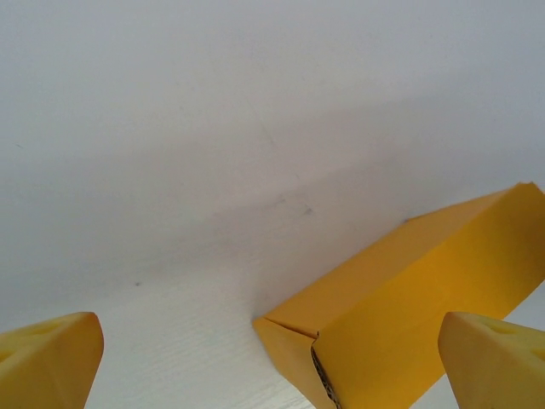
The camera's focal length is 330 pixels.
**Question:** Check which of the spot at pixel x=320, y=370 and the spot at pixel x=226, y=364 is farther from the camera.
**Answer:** the spot at pixel x=226, y=364

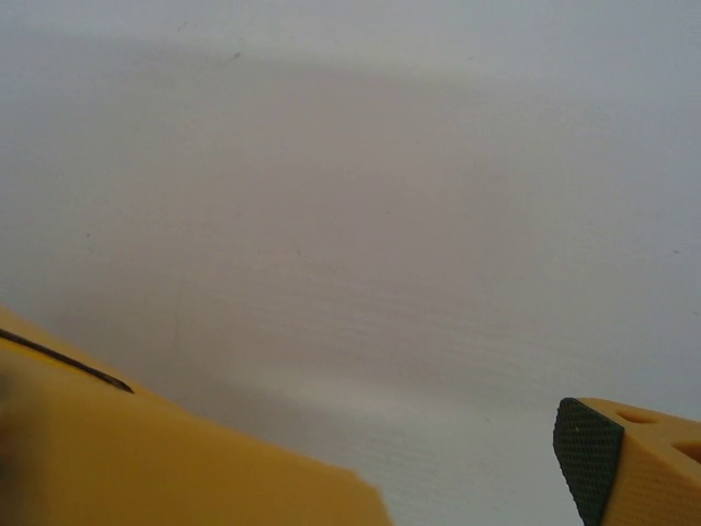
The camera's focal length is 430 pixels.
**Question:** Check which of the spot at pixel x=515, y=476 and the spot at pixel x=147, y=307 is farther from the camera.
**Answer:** the spot at pixel x=147, y=307

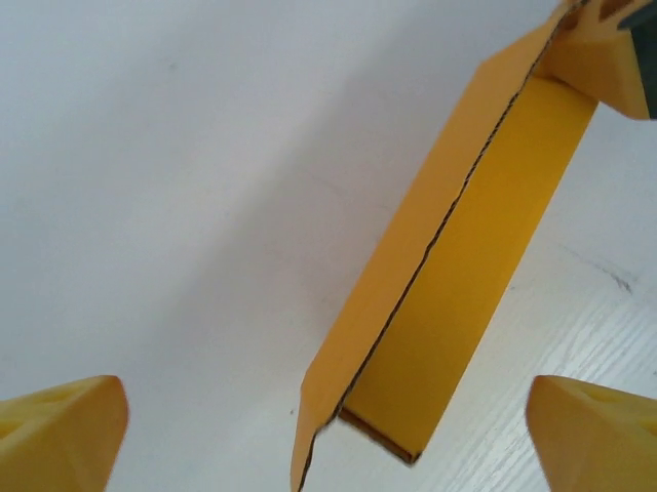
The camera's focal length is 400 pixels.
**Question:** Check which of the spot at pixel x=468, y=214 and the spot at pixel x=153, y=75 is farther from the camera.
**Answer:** the spot at pixel x=153, y=75

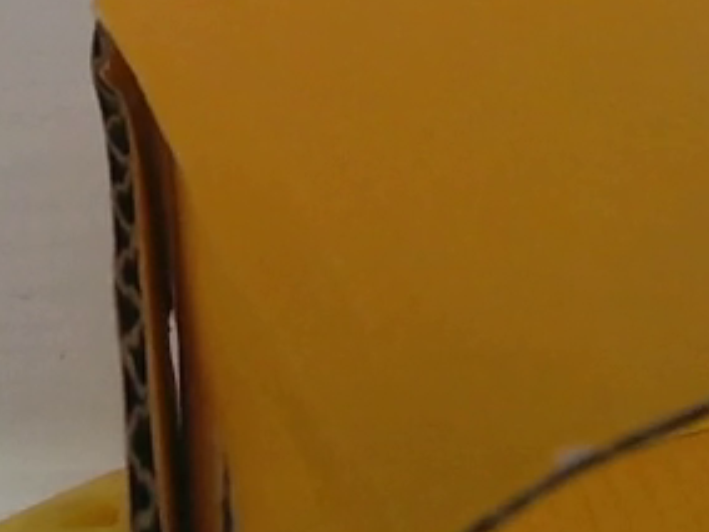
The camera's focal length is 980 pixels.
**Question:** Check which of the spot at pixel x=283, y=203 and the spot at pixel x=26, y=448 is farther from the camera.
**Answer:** the spot at pixel x=26, y=448

